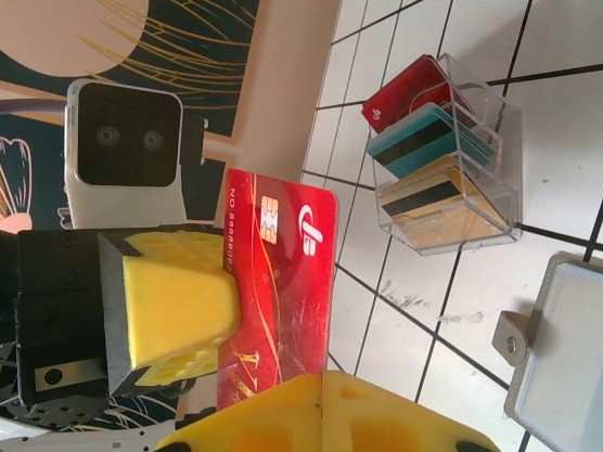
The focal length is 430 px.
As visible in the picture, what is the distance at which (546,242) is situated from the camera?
0.841ft

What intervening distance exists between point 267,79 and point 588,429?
0.654 metres

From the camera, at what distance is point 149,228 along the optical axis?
17.7 centimetres

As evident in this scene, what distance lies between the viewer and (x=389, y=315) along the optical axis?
0.398 metres

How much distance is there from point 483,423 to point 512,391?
1.45 inches

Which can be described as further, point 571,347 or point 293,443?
point 571,347

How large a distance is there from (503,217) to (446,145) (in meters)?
0.061

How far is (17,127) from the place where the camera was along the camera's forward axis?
630 mm

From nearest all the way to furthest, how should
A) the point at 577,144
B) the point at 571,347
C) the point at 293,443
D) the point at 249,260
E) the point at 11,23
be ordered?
the point at 293,443, the point at 249,260, the point at 571,347, the point at 577,144, the point at 11,23

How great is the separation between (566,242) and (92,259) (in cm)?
24.8

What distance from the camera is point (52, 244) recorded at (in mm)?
167

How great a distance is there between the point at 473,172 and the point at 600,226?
0.077 metres

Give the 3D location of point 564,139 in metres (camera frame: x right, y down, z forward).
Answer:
(0.161, -0.053, 0.257)

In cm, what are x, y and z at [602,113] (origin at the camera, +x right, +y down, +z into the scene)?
(17.0, -6.4, 23.7)

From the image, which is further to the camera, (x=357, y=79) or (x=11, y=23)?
(x=11, y=23)

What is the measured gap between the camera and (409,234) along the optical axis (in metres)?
0.346

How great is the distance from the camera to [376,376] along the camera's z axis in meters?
0.402

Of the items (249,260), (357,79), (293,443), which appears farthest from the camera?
(357,79)

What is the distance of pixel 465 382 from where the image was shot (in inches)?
11.67

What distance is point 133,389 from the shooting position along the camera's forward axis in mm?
143

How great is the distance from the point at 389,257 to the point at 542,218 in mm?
170

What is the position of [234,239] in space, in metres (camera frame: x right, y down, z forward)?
(-0.019, 0.004, 0.123)

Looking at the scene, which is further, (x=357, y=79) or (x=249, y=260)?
(x=357, y=79)
